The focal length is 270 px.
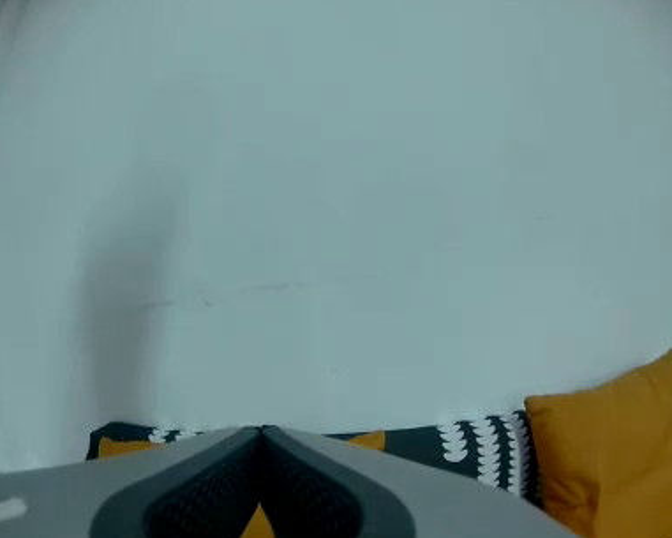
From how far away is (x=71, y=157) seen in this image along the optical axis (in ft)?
1.403

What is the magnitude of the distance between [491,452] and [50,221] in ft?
3.593

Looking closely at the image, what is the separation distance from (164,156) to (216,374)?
0.459m

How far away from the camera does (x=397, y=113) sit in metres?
0.476

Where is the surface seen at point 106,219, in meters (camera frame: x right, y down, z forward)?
(-0.482, -0.123, 0.436)

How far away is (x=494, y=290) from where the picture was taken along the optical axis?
0.481 m

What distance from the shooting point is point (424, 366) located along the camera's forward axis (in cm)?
47.2

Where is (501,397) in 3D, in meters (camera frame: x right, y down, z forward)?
(0.342, 0.242, 0.481)

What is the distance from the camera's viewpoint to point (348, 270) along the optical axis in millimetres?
468

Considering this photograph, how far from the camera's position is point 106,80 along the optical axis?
17.28 inches

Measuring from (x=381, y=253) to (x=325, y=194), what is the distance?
139mm

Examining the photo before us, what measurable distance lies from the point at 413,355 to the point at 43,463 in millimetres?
1144

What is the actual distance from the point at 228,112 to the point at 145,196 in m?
0.240

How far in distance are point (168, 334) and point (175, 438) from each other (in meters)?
0.222

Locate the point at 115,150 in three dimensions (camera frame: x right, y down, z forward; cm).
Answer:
(-46.6, -28.3, 44.0)

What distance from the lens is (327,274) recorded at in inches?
18.35

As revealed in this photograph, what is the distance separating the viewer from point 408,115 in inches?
18.75

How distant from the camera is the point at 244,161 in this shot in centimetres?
46.0
